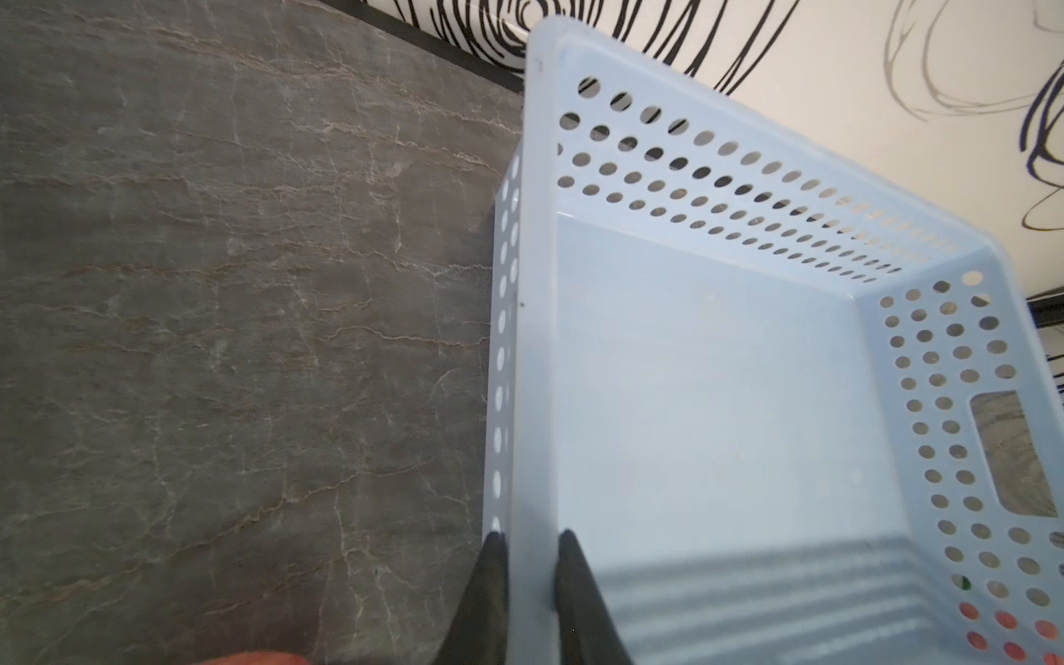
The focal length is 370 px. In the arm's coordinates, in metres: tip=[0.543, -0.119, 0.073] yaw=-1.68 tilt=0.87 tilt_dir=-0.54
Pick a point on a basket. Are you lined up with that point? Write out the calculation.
Basket: at (759, 331)
Where the gripper would land if lowered straight down: (458, 514)
Offset right in the picture ≈ 0.198 m
Offset up in the picture ≈ 0.095 m
Picture right, in the arm's axes = (cos(yaw), sin(yaw)) = (cos(-1.68), sin(-1.68)) = (-0.109, -0.994)
Picture up, in the arm's axes = (-sin(yaw), cos(yaw)) = (0.994, -0.109)
Move = offset right · picture right + offset up · picture up = 0.198 · (-0.109, -0.994) + 0.095 · (0.994, -0.109) = (0.073, -0.207) m
Goal = tip + move = (0.543, -0.119) + (0.073, -0.207) = (0.616, -0.326) m
Distance to move = √(0.073² + (-0.207)²) = 0.219 m
Lined up (within 0.02 m)? 0.219 ≥ 0.02, so no
